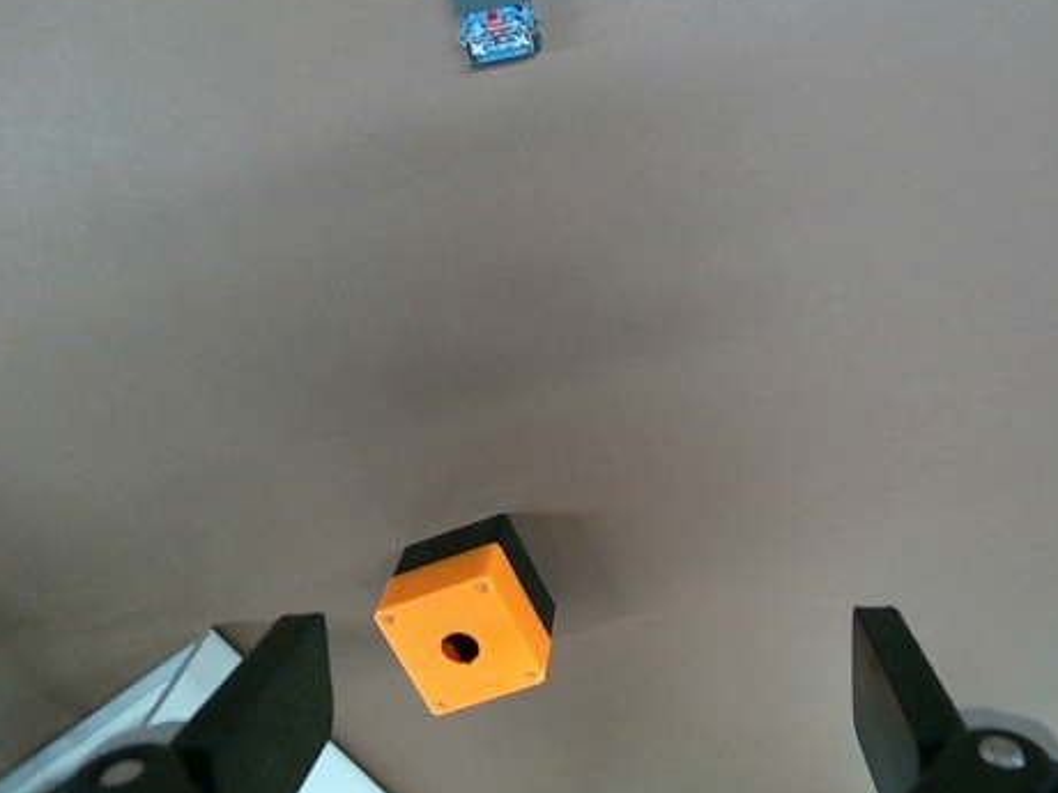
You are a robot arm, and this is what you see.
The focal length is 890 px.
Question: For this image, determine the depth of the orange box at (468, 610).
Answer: 48.7 cm

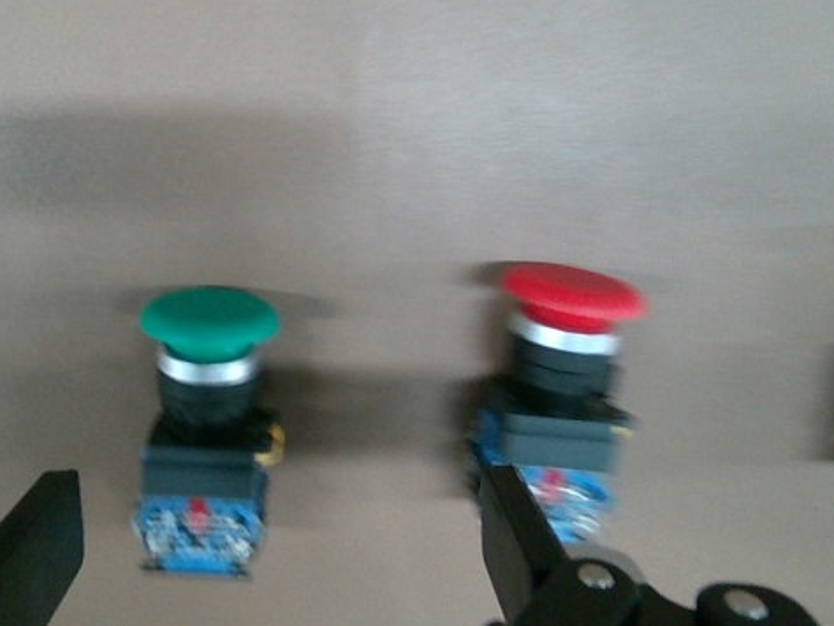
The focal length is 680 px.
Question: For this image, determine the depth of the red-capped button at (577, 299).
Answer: 18.2 cm

